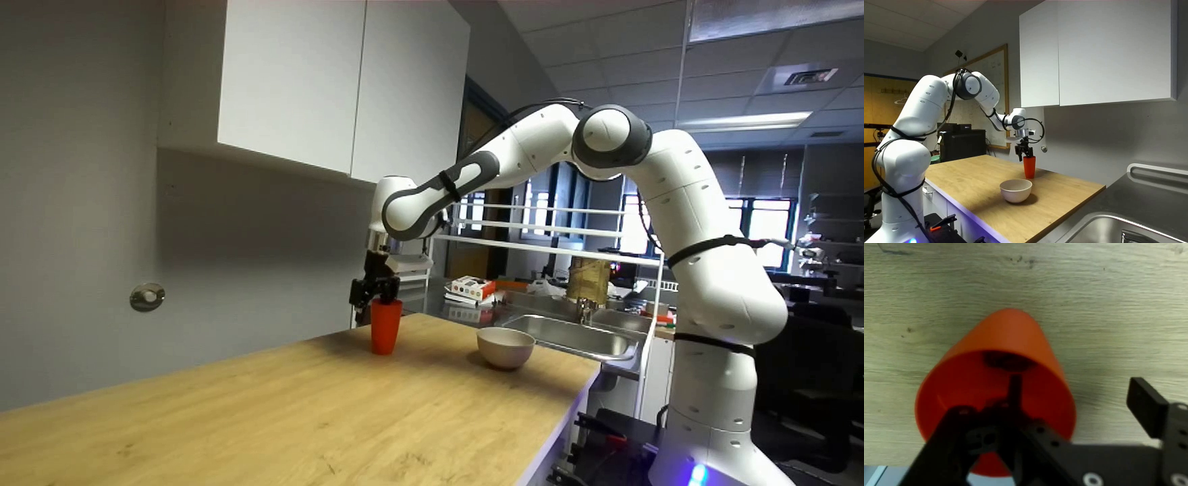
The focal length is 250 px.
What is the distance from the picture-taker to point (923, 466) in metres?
0.081

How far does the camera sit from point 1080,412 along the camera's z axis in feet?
0.937

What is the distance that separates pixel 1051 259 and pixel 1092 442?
0.217 m

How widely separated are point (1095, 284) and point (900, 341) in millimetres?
197

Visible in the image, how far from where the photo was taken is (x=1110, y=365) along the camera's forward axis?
0.845ft

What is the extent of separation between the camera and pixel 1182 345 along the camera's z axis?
0.807 feet

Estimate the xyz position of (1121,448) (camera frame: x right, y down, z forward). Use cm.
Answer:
(3.6, 3.2, 9.4)

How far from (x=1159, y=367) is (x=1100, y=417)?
0.083 m

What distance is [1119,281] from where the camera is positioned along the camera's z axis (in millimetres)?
219

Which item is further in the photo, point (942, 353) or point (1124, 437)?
point (1124, 437)

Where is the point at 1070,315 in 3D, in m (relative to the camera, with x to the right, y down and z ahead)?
(0.042, -0.046, 0.235)

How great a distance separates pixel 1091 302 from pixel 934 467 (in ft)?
0.642

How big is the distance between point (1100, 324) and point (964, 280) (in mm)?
133

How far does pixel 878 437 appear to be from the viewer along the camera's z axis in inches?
12.20

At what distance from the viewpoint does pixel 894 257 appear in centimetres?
21.4

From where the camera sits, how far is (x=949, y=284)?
224mm

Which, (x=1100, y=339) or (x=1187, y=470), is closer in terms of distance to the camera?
(x=1187, y=470)

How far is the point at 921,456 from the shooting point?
8.6 cm

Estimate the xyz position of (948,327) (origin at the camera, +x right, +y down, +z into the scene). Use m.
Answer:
(-0.076, -0.037, 0.242)

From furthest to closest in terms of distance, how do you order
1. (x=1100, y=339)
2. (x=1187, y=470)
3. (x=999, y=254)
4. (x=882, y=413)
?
1. (x=882, y=413)
2. (x=1100, y=339)
3. (x=999, y=254)
4. (x=1187, y=470)

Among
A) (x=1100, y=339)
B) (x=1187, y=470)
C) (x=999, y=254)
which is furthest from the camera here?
(x=1100, y=339)

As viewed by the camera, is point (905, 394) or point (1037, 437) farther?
point (905, 394)

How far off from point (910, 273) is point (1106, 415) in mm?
249
